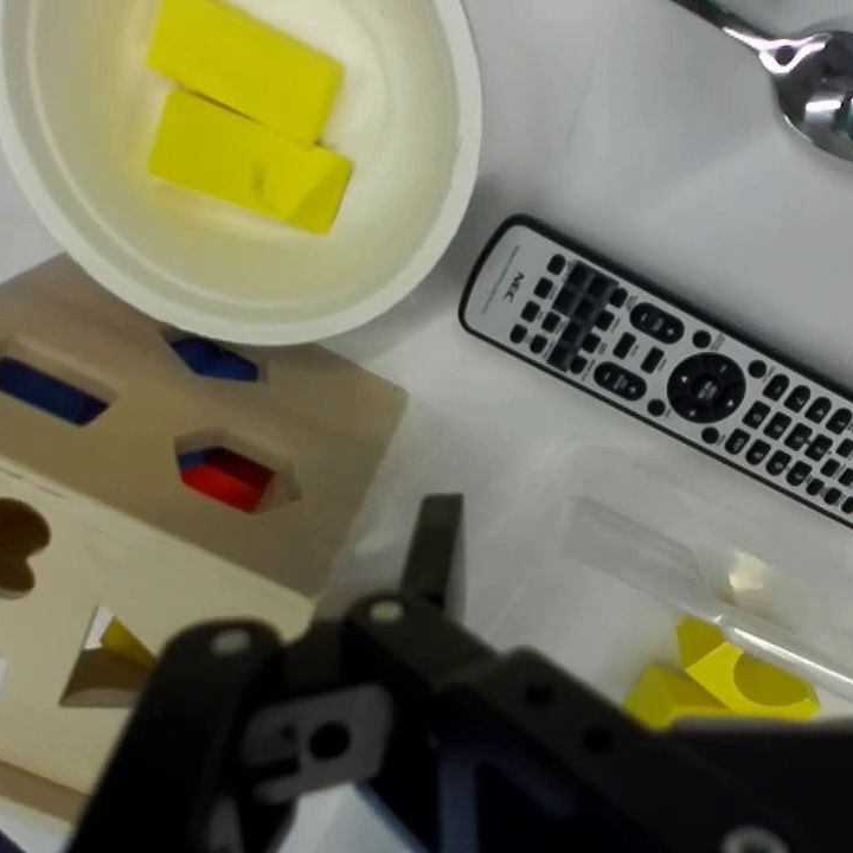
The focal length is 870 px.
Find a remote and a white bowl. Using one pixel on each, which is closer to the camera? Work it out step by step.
Remote: at (585, 310), depth ≈ 32.5 cm
White bowl: at (408, 254), depth ≈ 28.5 cm
Depths: 28.5 < 32.5
Answer: white bowl
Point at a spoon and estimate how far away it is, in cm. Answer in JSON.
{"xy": [852, 100], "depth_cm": 29.0}
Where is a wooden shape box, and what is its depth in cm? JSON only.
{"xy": [242, 391], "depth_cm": 30.8}
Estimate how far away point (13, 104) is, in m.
0.272
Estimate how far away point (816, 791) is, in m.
0.086
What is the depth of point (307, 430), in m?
0.308
